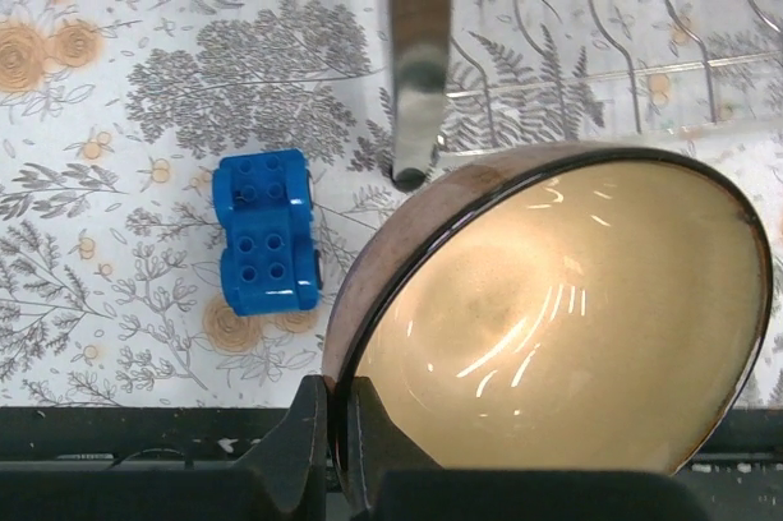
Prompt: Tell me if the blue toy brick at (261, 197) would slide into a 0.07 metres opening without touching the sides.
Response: yes

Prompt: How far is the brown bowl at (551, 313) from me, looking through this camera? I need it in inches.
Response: 7.6 inches

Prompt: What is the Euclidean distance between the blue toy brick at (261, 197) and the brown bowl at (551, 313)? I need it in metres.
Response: 0.191 metres

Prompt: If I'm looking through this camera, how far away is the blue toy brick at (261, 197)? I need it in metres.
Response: 0.322 metres

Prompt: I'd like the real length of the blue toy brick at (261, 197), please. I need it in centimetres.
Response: 9.3 centimetres

